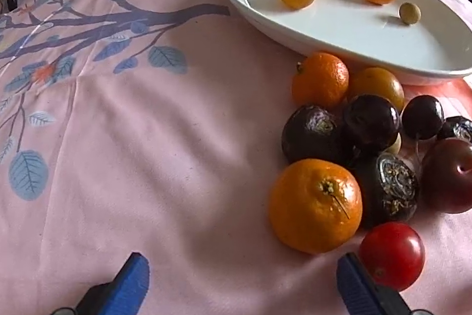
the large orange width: 4 centimetres.
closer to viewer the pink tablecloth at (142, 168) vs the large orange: The large orange.
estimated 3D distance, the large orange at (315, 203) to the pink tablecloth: 9 centimetres.
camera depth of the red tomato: 11 centimetres.
